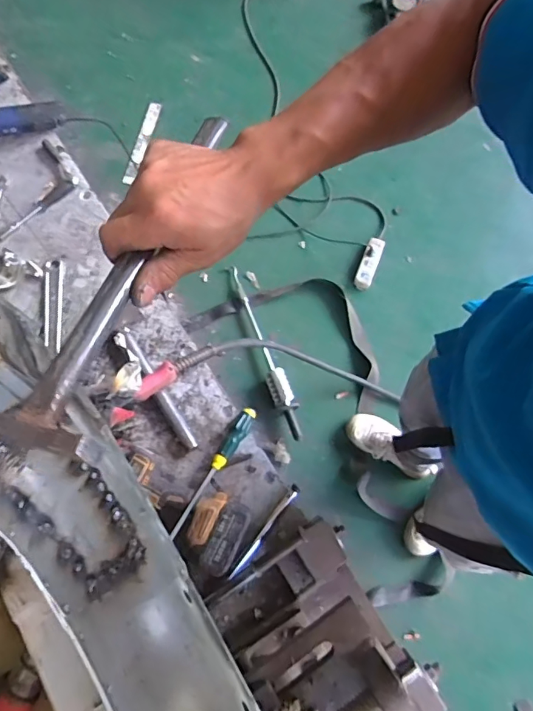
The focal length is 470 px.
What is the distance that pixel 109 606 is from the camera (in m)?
0.403

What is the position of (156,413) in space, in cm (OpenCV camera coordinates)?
(-21.3, 11.3, 90.7)

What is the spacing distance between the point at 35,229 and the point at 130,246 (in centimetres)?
84.6

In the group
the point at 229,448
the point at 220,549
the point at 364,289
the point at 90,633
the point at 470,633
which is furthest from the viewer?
the point at 364,289

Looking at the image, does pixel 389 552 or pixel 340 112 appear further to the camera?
pixel 389 552

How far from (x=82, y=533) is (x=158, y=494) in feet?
1.391

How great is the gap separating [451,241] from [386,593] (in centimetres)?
113.7

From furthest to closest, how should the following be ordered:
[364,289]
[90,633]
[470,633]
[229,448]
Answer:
[364,289]
[470,633]
[229,448]
[90,633]

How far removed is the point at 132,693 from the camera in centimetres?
38.4

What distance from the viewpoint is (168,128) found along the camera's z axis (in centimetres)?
177.8

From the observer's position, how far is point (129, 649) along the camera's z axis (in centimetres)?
39.5

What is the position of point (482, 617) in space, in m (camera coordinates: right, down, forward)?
(0.600, 0.725, 1.294)

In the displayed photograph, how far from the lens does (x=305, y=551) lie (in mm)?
780

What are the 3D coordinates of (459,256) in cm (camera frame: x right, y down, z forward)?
(65.5, -33.6, 158.8)

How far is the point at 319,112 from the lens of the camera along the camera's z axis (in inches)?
13.61

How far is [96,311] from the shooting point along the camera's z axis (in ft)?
1.053

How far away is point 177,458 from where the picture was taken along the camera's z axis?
882 millimetres

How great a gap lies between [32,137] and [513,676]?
6.172 ft

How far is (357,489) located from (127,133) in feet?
5.114

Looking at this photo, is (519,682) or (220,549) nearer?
(220,549)

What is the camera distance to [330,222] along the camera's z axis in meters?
1.645

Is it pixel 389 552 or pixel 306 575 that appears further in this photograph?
pixel 389 552

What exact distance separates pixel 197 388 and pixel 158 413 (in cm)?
8.9
